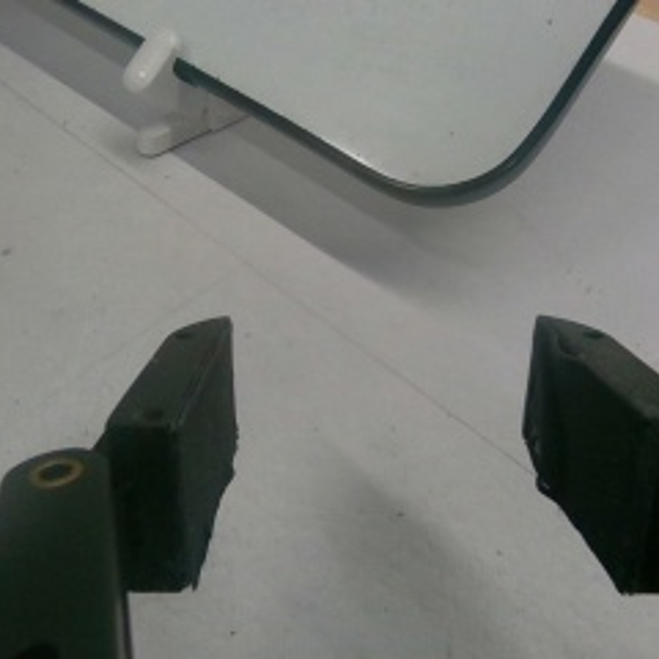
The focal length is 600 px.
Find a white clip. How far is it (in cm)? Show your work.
Location: (199, 113)
Edge pixels: (129, 60), (194, 135)
Apparent size = √((194 − 129)² + (135 − 60)²) = 99 px
Physical size ≈ 3.2 cm
Depth = focal length × physical size / apparent size = 600 × 3.2 / 99 = 19.4 cm
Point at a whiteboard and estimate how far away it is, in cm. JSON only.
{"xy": [424, 86], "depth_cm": 16.3}
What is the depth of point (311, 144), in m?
0.17
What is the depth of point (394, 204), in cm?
20.5
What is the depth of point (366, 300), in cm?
17.6
